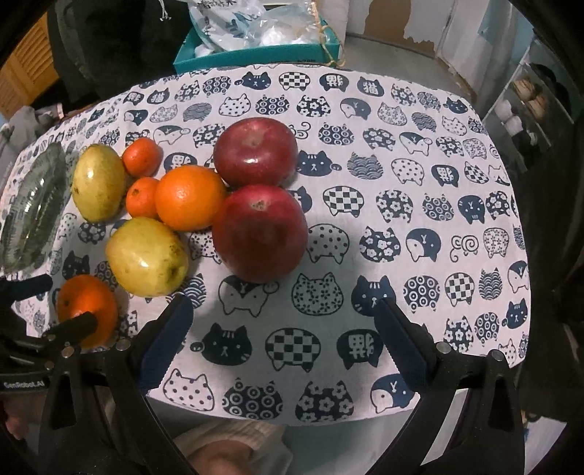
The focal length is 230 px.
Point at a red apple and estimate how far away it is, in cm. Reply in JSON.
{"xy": [260, 230], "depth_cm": 13.8}
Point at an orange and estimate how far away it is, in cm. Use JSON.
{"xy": [191, 193], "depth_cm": 15.4}
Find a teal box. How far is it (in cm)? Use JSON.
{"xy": [283, 53], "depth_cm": 33.8}
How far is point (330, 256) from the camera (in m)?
0.188
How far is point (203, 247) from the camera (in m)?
0.195
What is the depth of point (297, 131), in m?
0.236
